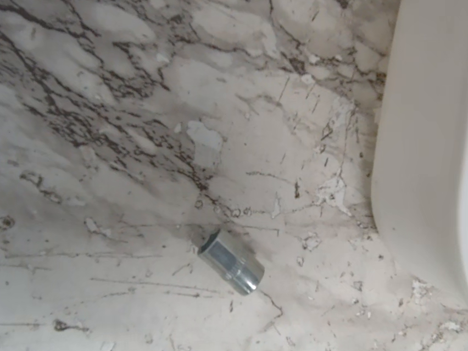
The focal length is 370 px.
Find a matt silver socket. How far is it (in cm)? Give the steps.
Location: (229, 257)
Endpoints: (209, 238), (258, 283)
Size in the image = √((258 - 209)² + (283 - 238)²) = 67 px
Real size ≈ 2.6 cm
Distance = focal length · real size / size in the image = 370 · 2.6 / 67 = 14.4 cm
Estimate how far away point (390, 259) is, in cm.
17.6
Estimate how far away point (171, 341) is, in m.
0.147
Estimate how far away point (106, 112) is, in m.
0.132
